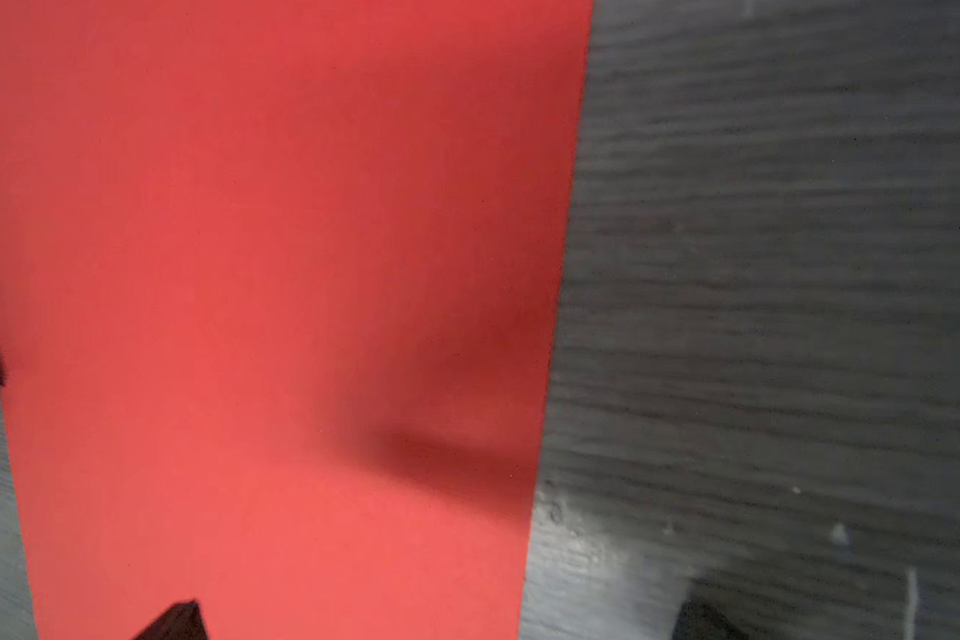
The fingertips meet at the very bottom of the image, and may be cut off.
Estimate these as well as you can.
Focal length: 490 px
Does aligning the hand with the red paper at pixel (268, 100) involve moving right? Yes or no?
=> No
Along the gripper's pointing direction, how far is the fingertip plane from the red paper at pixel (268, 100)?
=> About 0.059 m
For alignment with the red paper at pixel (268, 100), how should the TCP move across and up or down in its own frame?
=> Left 0.042 m and up 0.085 m
